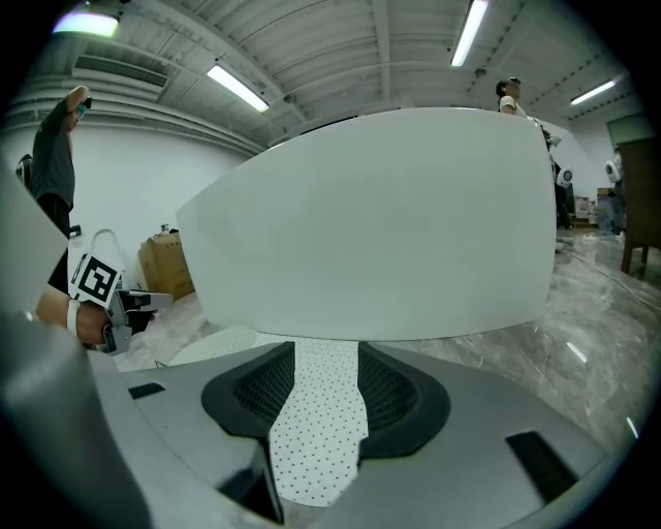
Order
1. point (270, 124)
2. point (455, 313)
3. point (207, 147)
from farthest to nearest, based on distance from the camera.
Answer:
point (270, 124) > point (207, 147) > point (455, 313)

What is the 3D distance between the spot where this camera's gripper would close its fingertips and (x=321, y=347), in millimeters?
370

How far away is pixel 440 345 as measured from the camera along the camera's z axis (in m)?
0.335

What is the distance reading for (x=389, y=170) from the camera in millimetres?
280

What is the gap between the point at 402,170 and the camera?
273mm

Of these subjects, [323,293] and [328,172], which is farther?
[323,293]

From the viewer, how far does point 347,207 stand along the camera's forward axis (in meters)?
0.328

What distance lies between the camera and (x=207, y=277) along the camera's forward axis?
0.558m

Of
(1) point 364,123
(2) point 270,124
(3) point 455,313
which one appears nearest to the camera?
(1) point 364,123

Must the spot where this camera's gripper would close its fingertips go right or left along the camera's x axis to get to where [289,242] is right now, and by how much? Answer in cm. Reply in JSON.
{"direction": "left", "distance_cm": 9.6}

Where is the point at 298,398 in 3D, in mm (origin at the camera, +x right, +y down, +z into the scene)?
(-68, 295, 282)

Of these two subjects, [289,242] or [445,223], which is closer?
[445,223]

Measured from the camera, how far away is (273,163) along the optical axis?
0.344 meters

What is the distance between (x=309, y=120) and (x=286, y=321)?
12.276ft

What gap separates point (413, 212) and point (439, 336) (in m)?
0.330

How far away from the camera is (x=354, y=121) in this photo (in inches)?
10.50

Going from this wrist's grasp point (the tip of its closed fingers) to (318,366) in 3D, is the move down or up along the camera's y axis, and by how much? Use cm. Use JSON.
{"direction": "down", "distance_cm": 20.9}

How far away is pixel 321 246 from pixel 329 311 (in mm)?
180

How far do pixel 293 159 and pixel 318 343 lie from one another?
19.89 inches

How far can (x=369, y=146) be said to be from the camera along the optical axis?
0.276m

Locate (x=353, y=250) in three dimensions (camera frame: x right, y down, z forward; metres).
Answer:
(0.055, -0.034, 0.352)

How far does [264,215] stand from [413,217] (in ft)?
1.189

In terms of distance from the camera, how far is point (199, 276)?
1.893ft

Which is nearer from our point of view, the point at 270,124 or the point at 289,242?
the point at 289,242

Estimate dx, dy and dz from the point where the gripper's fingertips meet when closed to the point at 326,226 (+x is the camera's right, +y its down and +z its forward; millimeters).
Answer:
(1, -142, 247)

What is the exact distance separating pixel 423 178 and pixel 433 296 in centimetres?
26.3

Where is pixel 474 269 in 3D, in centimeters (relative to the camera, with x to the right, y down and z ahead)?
(33.0, 0.9, 28.1)
